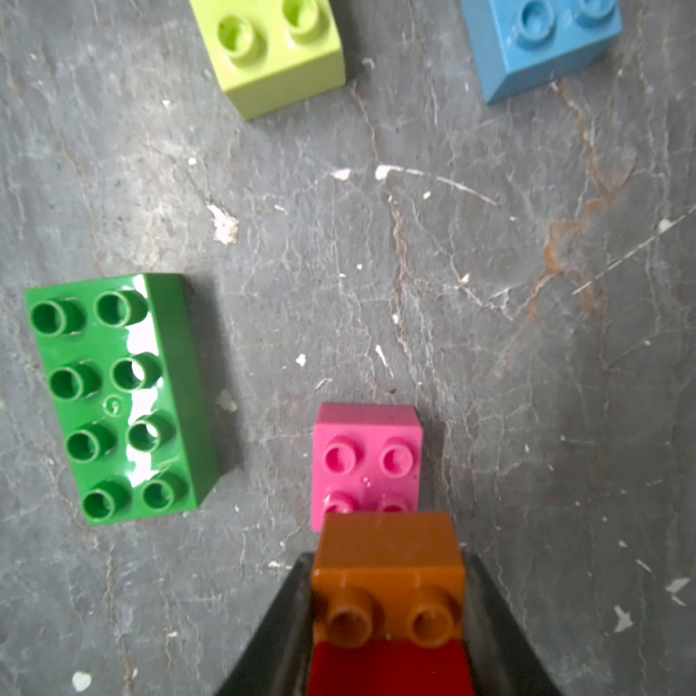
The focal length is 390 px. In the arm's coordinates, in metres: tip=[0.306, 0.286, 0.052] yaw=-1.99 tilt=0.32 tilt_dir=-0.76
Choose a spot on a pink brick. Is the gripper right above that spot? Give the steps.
Pink brick: pixel (366, 455)
Going straight down, the gripper lands at: (397, 571)
Offset right in the picture ≈ -0.007 m
Offset up in the picture ≈ 0.019 m
Picture right, in the arm's axes = (cos(yaw), sin(yaw)) = (cos(-1.99), sin(-1.99)) = (-0.407, -0.913)
Picture up, in the arm's axes = (-sin(yaw), cos(yaw)) = (0.913, -0.407)
Move = offset right * picture right + offset up * picture up = -0.007 * (-0.407, -0.913) + 0.019 * (0.913, -0.407) = (0.020, -0.001) m
Goal = tip + move = (0.306, 0.286) + (0.020, -0.001) = (0.326, 0.285) m
Length of the move = sqrt(0.020^2 + (-0.001)^2) = 0.02002 m
Lined up (within 0.02 m)? 0.02002 >= 0.02, so no
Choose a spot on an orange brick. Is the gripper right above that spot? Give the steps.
Orange brick: pixel (390, 573)
Going straight down, the gripper lands at: (397, 571)
Offset right in the picture ≈ -0.004 m
Offset up in the picture ≈ 0.010 m
Picture right, in the arm's axes = (cos(yaw), sin(yaw)) = (cos(-1.99), sin(-1.99)) = (-0.407, -0.913)
Picture up, in the arm's axes = (-sin(yaw), cos(yaw)) = (0.913, -0.407)
Move = offset right * picture right + offset up * picture up = -0.004 * (-0.407, -0.913) + 0.010 * (0.913, -0.407) = (0.011, 0.000) m
Goal = tip + move = (0.306, 0.286) + (0.011, 0.000) = (0.317, 0.286) m
Length of the move = sqrt(0.011^2 + 0.000^2) = 0.011 m
Lined up (within 0.02 m)? 0.011 < 0.02, so yes
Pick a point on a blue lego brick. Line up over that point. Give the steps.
Blue lego brick: pixel (533, 39)
Going straight down, the gripper lands at: (397, 571)
Offset right in the picture ≈ 0.035 m
Offset up in the picture ≈ 0.121 m
Picture right, in the arm's axes = (cos(yaw), sin(yaw)) = (cos(-1.99), sin(-1.99)) = (-0.407, -0.913)
Picture up, in the arm's axes = (-sin(yaw), cos(yaw)) = (0.913, -0.407)
Move = offset right * picture right + offset up * picture up = 0.035 * (-0.407, -0.913) + 0.121 * (0.913, -0.407) = (0.096, -0.081) m
Goal = tip + move = (0.306, 0.286) + (0.096, -0.081) = (0.402, 0.205) m
Length of the move = sqrt(0.096^2 + (-0.081)^2) = 0.126 m
Lined up before moving (within 0.02 m)? 0.126 >= 0.02, so no
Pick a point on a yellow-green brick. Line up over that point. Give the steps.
Yellow-green brick: pixel (274, 44)
Going straight down, the gripper lands at: (397, 571)
Offset right in the picture ≈ -0.029 m
Offset up in the picture ≈ 0.119 m
Picture right, in the arm's axes = (cos(yaw), sin(yaw)) = (cos(-1.99), sin(-1.99)) = (-0.407, -0.913)
Picture up, in the arm's axes = (-sin(yaw), cos(yaw)) = (0.913, -0.407)
Move = offset right * picture right + offset up * picture up = -0.029 * (-0.407, -0.913) + 0.119 * (0.913, -0.407) = (0.120, -0.022) m
Goal = tip + move = (0.306, 0.286) + (0.120, -0.022) = (0.426, 0.264) m
Length of the move = sqrt(0.120^2 + (-0.022)^2) = 0.122 m
Lined up before moving (within 0.02 m)? 0.122 >= 0.02, so no
